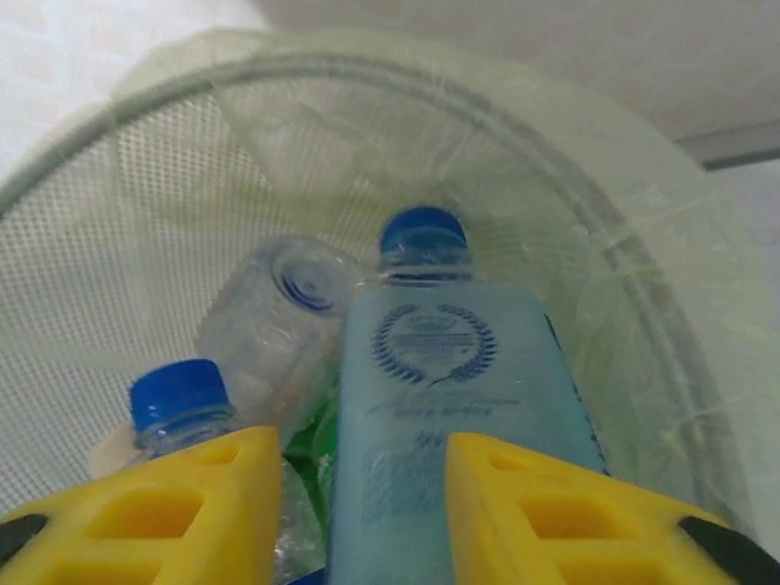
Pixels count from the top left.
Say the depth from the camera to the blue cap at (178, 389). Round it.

about 7 in

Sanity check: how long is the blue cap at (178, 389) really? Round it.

about 1 in

